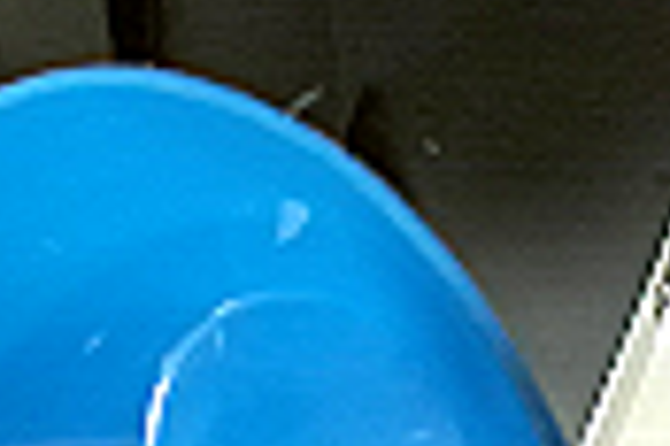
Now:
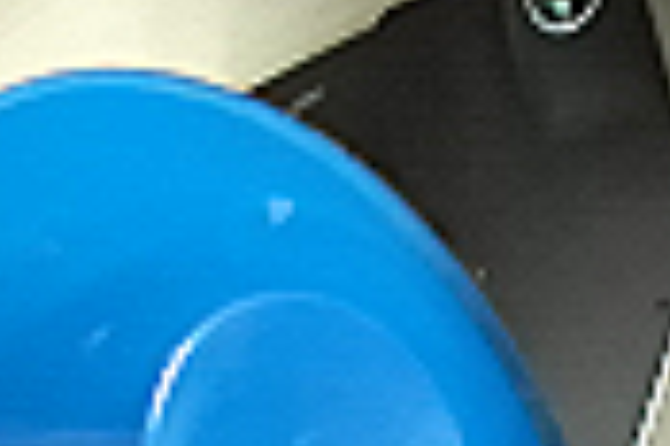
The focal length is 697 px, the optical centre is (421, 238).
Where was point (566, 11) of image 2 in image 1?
out of view
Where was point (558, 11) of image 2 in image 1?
out of view
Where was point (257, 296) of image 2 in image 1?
moved
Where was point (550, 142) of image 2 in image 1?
out of view
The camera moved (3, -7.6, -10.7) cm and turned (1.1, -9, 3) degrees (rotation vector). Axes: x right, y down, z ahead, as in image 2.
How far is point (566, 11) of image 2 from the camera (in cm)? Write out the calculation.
Same point in image 1: out of view, so can't triangulate
Depth by eye ≈ 49.3 cm
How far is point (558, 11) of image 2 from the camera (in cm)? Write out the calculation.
Same point in image 1: out of view, so can't triangulate
Depth by eye ≈ 49.5 cm
